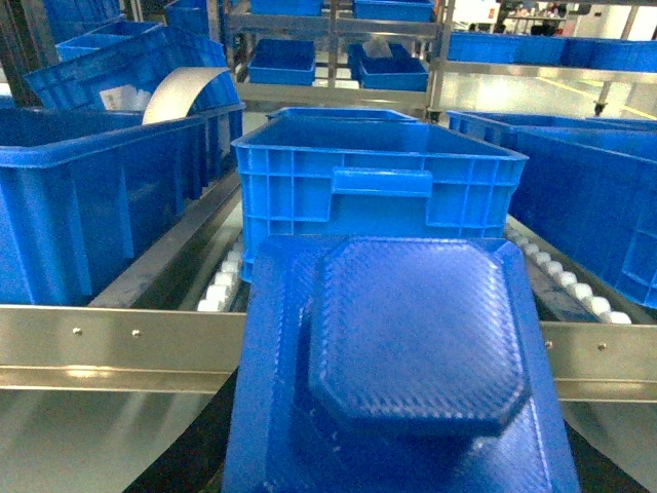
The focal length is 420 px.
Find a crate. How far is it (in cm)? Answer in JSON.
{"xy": [318, 175], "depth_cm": 43.1}
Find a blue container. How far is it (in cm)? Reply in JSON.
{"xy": [365, 397], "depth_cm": 6.3}
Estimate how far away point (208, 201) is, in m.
0.747
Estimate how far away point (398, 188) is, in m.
0.426
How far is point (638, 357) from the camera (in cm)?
43.5
